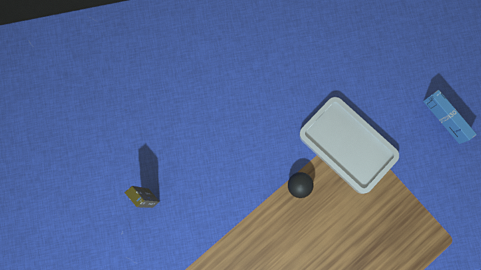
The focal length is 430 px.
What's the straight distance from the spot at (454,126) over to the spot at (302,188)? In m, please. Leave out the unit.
0.25
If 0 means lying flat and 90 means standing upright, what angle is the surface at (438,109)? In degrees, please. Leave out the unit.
90
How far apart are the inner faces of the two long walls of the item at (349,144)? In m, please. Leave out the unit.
0.07
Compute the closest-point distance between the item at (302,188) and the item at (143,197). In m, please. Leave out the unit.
0.20
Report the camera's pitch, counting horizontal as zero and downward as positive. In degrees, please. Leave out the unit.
79
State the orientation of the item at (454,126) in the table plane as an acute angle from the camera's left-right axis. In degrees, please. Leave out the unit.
53
